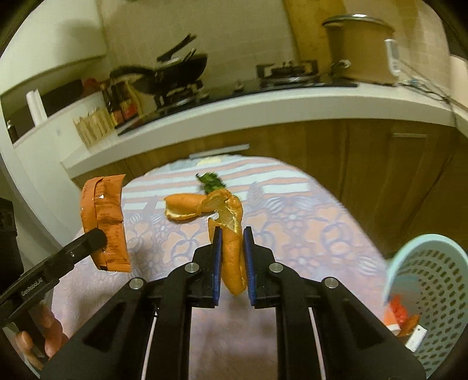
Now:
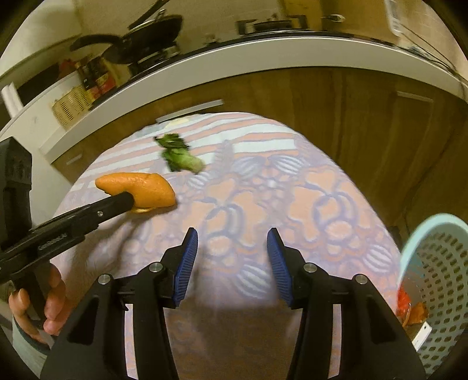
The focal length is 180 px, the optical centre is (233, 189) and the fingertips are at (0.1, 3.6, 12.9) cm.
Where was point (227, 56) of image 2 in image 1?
[252, 109]
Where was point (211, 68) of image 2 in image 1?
[239, 117]
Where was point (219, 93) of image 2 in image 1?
[246, 139]
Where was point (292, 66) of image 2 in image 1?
[305, 120]
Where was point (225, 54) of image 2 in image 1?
[250, 107]
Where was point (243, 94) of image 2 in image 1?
[265, 140]
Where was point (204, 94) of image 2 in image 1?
[233, 138]
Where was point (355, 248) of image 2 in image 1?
[350, 259]
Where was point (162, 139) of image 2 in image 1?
[203, 177]
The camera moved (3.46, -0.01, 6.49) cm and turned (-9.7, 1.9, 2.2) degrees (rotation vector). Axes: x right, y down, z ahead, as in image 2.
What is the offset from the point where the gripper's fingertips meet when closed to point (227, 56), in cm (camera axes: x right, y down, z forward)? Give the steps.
Same point in image 1: (252, 109)
Lens distortion: too large to triangulate
Estimated depth ≈ 22.5 cm
Right of the camera ≈ -1.0 cm
Down from the camera ≈ -20.8 cm
Offset = (right, down, depth) - fingertips = (-1.0, -20.8, 22.5) - (0.1, 3.6, 12.9) = (-1.1, -24.4, 9.6) cm
Between the fingers? no
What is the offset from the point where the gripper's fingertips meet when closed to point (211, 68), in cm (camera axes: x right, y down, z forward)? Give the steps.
Same point in image 1: (239, 117)
Lens distortion: too large to triangulate
Estimated depth ≈ 24.2 cm
Right of the camera ≈ -3.6 cm
Down from the camera ≈ -19.6 cm
Offset = (right, down, depth) - fingertips = (-3.6, -19.6, 24.2) - (0.1, 3.6, 12.9) = (-3.7, -23.2, 11.3) cm
Between the fingers? no
